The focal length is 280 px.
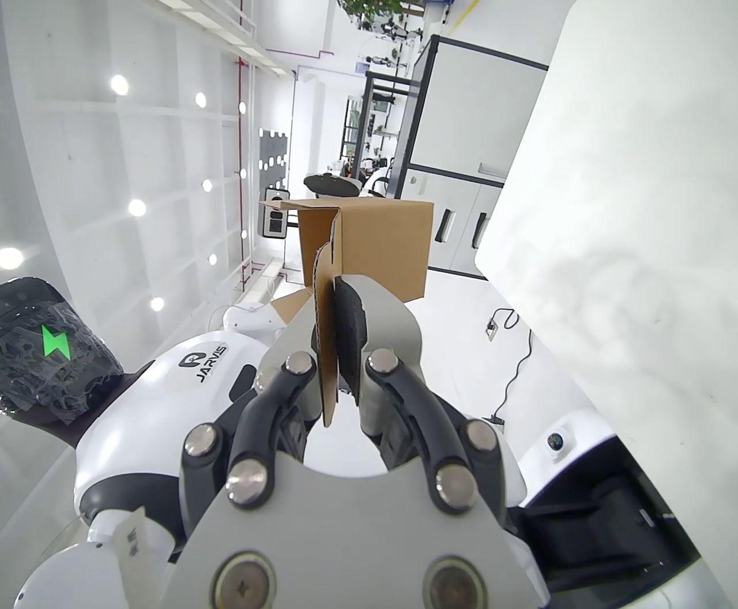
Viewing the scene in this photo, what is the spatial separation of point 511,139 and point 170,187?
18.780ft

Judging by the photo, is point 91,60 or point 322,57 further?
point 322,57

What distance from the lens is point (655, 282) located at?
0.298 m

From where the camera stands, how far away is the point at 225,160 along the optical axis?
239.80 inches

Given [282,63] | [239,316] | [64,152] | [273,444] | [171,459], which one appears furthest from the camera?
[282,63]

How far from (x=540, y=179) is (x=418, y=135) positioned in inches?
20.15

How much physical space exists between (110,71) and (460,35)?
16.381 feet

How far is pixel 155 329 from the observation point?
4.836m

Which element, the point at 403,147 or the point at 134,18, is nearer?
the point at 403,147

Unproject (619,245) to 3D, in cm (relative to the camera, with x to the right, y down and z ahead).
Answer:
(35.2, -6.8, 35.2)

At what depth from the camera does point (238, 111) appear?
627.3 centimetres

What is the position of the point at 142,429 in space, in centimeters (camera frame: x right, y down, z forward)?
(-25.1, 15.3, 30.7)

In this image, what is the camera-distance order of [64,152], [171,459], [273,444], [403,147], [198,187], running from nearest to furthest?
[273,444], [171,459], [403,147], [64,152], [198,187]

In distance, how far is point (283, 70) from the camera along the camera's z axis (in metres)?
6.007

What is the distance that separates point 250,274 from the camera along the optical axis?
7467 mm

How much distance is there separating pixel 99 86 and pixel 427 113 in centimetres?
510.0

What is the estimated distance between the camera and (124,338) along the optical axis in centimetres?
426.7

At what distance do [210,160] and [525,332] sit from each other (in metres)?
6.543

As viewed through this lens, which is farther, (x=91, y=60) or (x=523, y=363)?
(x=91, y=60)

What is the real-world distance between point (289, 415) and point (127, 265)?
5561mm

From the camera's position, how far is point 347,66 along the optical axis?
5.785m

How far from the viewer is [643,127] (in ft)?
1.088

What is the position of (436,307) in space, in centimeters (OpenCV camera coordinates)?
(82.5, 12.4, 303.4)
